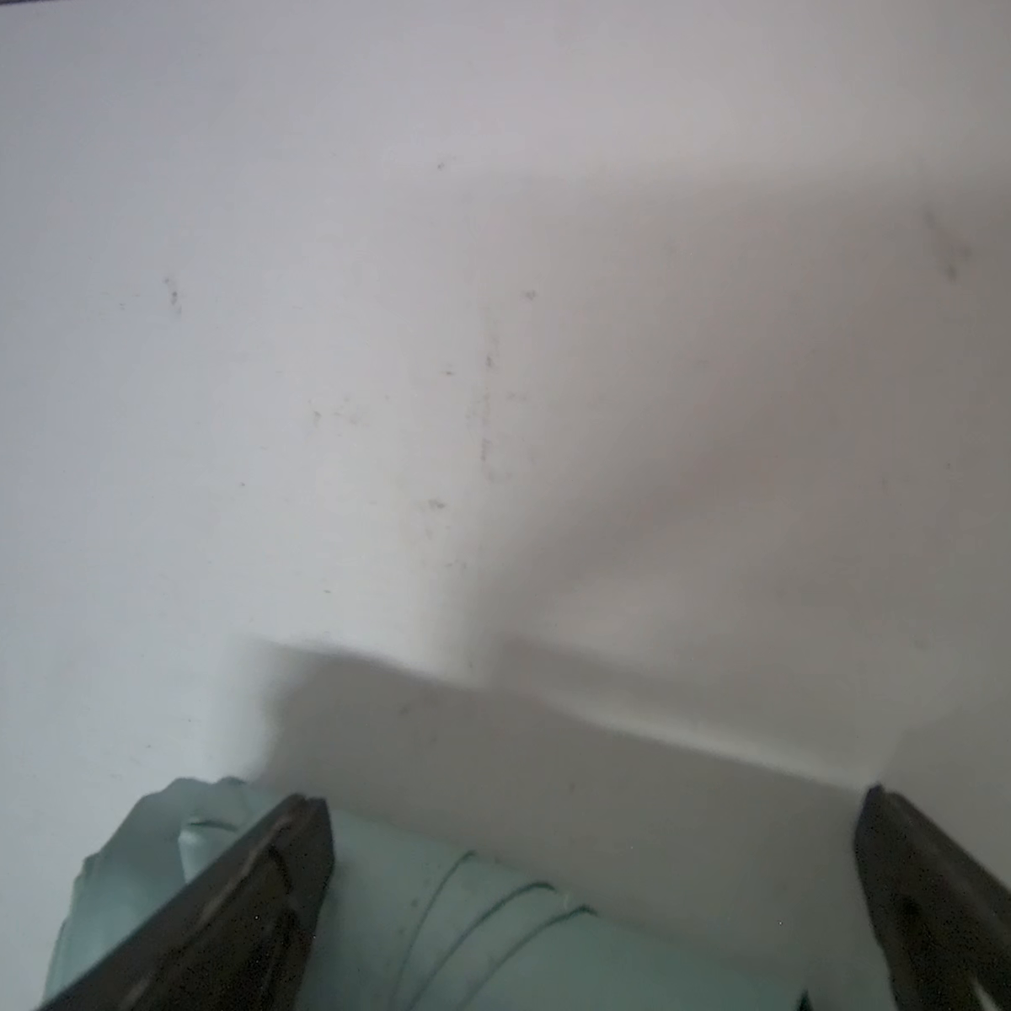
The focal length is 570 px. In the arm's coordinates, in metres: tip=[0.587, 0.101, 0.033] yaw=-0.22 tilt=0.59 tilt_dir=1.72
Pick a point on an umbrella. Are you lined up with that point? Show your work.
Umbrella: pixel (478, 928)
Going straight down, the gripper lands at: (609, 785)
Error right in the picture ≈ -0.017 m
Error up in the picture ≈ -0.015 m
Picture right, in the arm's axes = (cos(yaw), sin(yaw)) = (cos(-0.22), sin(-0.22)) = (0.976, -0.218)
Picture up, in the arm's axes = (-sin(yaw), cos(yaw)) = (0.218, 0.976)
Move = error right · picture right + error up · picture up = -0.017 · (0.976, -0.218) + (-0.015) · (0.218, 0.976) = (-0.020, -0.011) m
Goal = tip + move = (0.587, 0.101) + (-0.020, -0.011) = (0.567, 0.090) m
Length of the move = √((-0.020)² + (-0.011)²) = 0.023 m
Lined up (within 0.02 m)? 0.023 ≥ 0.02, so no
